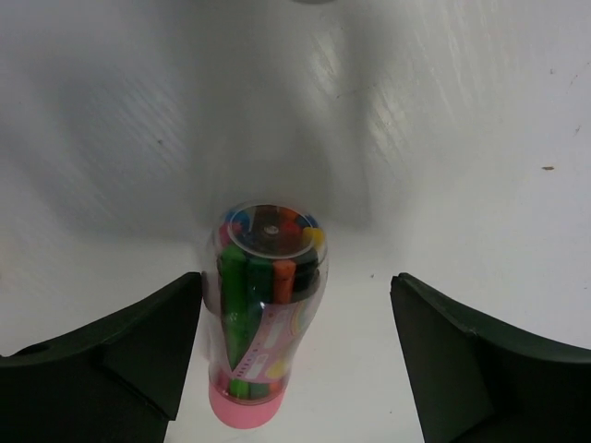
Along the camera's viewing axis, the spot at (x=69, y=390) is 6.3 cm out.
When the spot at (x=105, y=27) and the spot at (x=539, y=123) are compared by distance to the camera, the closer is the spot at (x=105, y=27).
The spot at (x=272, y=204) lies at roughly 15.7 cm from the camera.
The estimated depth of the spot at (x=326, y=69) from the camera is 12.6 cm.
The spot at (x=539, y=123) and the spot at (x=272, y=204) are 11.3 cm apart.
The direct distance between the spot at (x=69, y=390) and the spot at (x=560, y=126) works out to 18.2 cm.
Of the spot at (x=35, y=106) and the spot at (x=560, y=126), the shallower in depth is the spot at (x=35, y=106).
